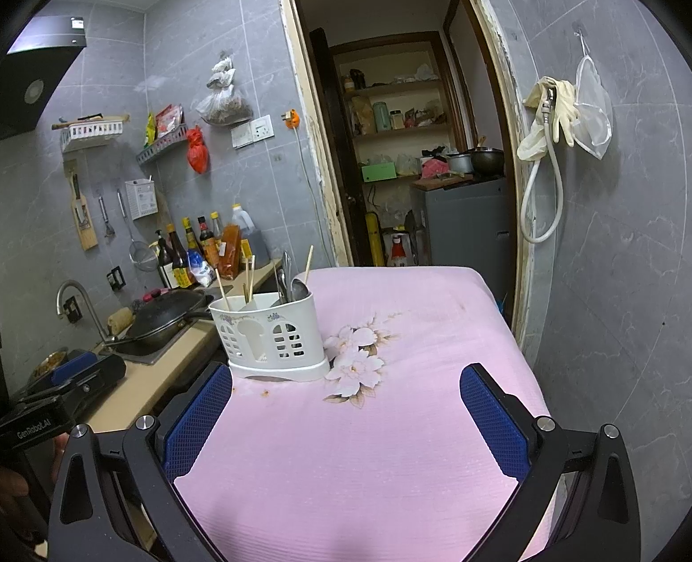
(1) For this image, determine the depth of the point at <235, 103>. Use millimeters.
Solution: 753 mm
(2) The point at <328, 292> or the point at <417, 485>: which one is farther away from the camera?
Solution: The point at <328, 292>
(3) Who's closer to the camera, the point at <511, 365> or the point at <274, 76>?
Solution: The point at <511, 365>
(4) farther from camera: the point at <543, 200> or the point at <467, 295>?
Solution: The point at <543, 200>
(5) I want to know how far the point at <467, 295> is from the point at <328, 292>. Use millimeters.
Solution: 322 mm
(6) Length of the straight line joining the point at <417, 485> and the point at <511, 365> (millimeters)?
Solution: 214 mm
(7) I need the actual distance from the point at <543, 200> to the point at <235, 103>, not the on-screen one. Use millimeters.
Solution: 1134 mm
